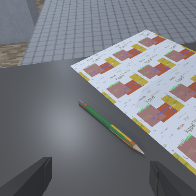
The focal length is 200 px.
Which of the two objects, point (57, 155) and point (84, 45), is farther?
point (84, 45)

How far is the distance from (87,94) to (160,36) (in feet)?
0.760

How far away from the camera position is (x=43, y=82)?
1.185 ft

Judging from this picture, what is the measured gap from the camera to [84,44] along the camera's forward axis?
44.2cm

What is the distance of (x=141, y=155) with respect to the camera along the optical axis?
246 millimetres

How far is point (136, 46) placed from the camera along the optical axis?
1.373 feet

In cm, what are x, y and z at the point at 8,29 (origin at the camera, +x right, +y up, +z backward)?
(-84.8, 65.0, -189.3)

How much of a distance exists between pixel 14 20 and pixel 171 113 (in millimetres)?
1923

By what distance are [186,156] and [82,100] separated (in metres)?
0.162

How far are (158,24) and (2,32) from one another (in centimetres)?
184.1

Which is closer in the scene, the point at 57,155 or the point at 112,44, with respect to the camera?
the point at 57,155

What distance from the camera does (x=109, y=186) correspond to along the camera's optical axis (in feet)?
0.733

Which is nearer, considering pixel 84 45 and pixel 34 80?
pixel 34 80

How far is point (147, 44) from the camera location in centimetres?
42.2

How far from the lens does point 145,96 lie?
316 mm

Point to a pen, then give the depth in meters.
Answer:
(110, 126), 0.271 meters

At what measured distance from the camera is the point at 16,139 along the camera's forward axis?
27.8cm

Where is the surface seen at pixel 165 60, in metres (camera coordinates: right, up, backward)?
(0.127, 0.071, -0.377)
